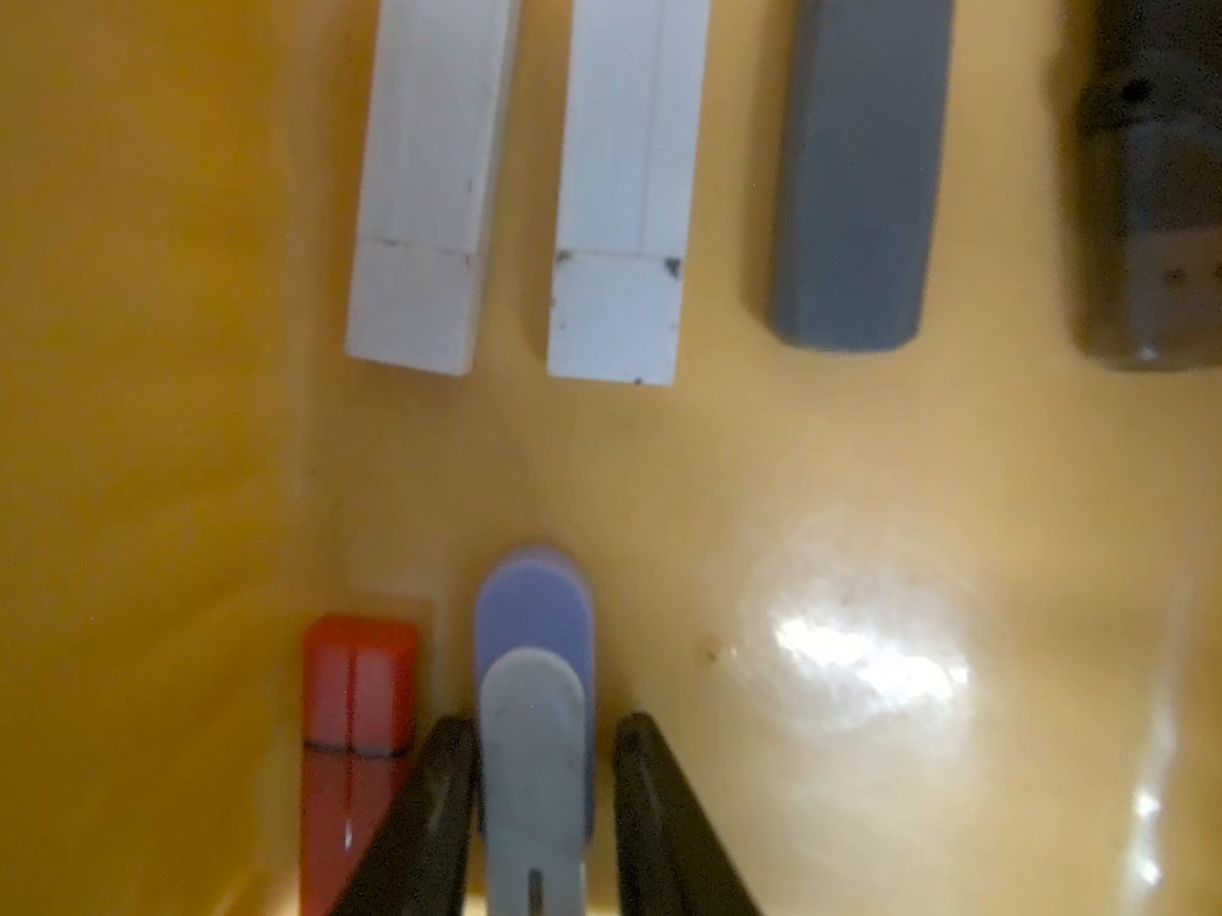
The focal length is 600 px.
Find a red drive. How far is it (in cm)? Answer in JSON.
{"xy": [360, 683], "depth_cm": 9.1}
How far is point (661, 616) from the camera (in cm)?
9.2
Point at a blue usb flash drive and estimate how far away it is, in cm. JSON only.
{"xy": [534, 610], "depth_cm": 8.2}
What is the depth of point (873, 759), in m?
0.091
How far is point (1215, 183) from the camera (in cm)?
7.1
